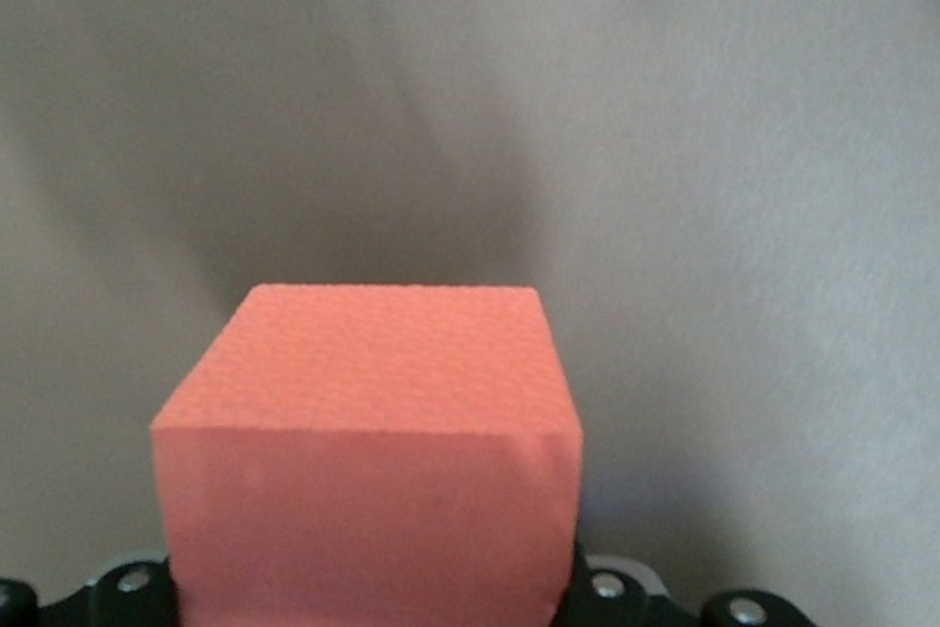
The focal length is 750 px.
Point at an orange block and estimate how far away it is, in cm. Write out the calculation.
Location: (369, 445)
Edge pixels: (160, 497), (578, 497)
Apparent size = 578 - 160 = 418 px
Actual size ~ 5.7 cm
Distance from the camera = focal length * actual size / apparent size = 750 * 5.7 / 418 = 10.2 cm
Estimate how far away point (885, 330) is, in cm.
19.9
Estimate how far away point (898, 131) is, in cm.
18.5
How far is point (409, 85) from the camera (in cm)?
20.1
